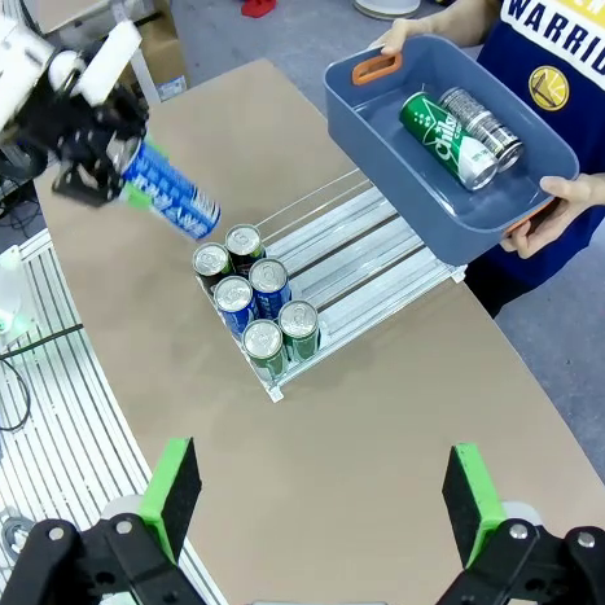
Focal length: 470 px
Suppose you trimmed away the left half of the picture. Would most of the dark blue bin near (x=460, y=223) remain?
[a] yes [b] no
a
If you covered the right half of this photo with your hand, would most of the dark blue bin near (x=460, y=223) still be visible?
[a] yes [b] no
b
